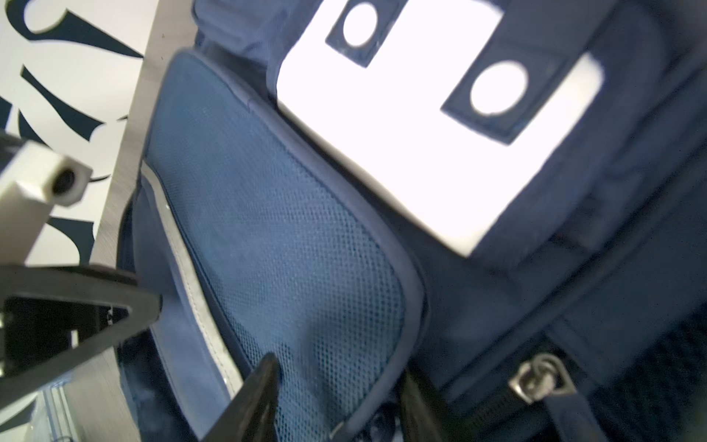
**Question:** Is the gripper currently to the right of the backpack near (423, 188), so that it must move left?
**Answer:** no

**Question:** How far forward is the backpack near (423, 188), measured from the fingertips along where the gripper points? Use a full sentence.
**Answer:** The axial distance from the jaws to the backpack near (423, 188) is 1.8 centimetres.

